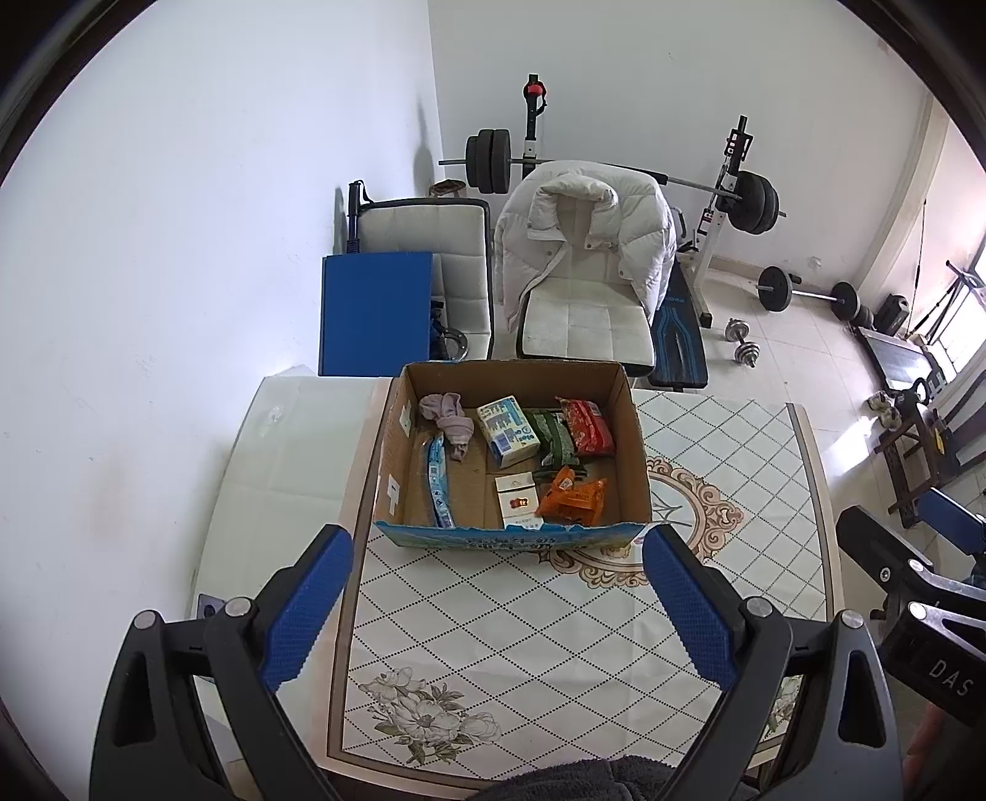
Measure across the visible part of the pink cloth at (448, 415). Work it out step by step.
Actual size ~ 9.9 cm
Endpoints: (433, 394), (468, 444)
Size in pixels = sqrt((468 - 433)**2 + (444 - 394)**2) = 61 px
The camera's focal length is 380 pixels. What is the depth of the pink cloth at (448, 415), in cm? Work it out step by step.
Distance from the camera = focal length * actual size / size in pixels = 380 * 9.9 / 61 = 61.7 cm
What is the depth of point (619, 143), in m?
1.493
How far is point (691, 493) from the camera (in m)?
0.551
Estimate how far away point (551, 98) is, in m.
1.339
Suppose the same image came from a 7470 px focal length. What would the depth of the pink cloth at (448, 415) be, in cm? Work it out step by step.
Distance from the camera = focal length * actual size / size in pixels = 7470 * 9.9 / 61 = 1212.3 cm
